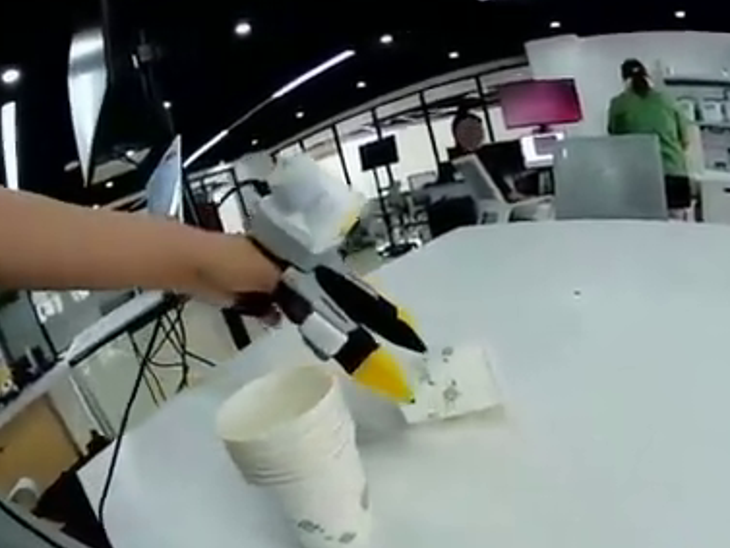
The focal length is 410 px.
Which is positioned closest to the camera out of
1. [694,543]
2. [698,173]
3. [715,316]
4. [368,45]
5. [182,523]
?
[694,543]

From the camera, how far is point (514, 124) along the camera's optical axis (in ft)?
9.14

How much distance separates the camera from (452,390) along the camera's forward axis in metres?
0.33

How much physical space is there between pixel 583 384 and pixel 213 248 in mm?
340

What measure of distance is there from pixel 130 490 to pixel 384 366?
0.34m

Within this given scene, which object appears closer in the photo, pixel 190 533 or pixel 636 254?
pixel 190 533

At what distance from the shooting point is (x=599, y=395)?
301 millimetres

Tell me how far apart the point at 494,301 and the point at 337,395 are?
435 mm

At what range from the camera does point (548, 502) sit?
0.21m

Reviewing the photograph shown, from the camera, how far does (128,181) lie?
534.7 cm

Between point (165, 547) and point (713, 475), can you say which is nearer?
point (713, 475)

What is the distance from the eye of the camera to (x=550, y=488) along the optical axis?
0.732 feet

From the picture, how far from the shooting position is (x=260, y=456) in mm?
182

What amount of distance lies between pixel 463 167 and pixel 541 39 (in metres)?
3.34

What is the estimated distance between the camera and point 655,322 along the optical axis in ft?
1.30

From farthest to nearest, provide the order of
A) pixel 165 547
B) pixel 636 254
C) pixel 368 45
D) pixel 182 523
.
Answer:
1. pixel 368 45
2. pixel 636 254
3. pixel 182 523
4. pixel 165 547

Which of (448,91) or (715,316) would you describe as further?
(448,91)

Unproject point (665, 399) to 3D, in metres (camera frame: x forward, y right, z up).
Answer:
(0.266, 0.254, -0.093)

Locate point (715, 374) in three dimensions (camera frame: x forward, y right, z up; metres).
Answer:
(0.269, 0.326, -0.072)

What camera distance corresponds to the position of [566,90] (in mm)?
2562

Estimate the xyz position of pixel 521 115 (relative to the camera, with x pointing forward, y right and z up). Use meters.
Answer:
(2.745, 1.104, 1.251)

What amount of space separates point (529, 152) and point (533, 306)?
266.9cm

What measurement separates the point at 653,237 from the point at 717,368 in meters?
0.58
